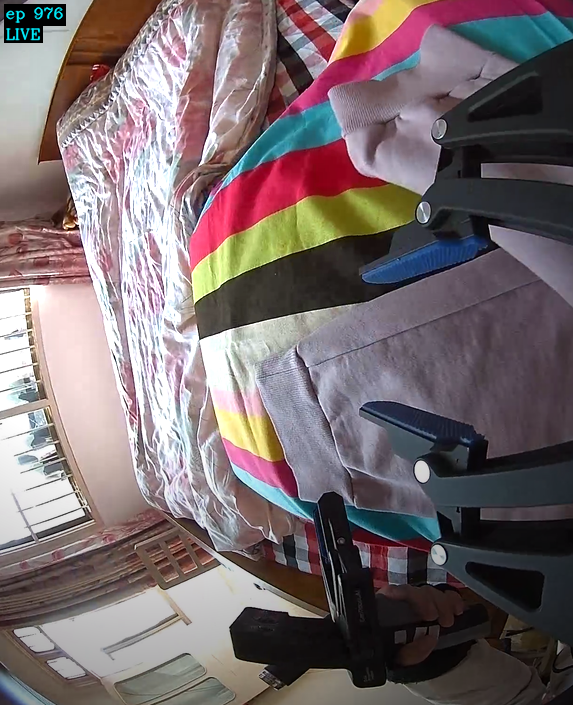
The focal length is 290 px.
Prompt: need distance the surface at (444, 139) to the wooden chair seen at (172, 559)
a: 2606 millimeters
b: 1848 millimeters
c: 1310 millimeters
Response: b

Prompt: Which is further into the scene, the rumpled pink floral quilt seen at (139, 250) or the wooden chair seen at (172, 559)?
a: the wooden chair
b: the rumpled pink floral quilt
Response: a

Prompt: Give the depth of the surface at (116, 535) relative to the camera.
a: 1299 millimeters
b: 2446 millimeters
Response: a

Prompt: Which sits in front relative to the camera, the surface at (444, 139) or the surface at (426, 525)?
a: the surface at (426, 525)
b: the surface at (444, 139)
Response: b

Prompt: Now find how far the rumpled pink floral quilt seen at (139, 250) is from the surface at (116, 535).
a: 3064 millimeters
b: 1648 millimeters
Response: b

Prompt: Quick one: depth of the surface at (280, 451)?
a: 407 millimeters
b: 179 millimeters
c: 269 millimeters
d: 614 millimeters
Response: c

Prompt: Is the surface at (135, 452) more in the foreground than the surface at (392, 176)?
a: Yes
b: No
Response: b

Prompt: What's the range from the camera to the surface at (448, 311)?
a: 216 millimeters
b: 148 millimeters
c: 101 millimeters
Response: b

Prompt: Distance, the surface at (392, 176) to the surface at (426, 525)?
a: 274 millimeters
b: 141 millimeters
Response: a

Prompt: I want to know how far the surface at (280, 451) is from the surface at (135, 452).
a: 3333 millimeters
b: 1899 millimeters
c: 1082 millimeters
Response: c

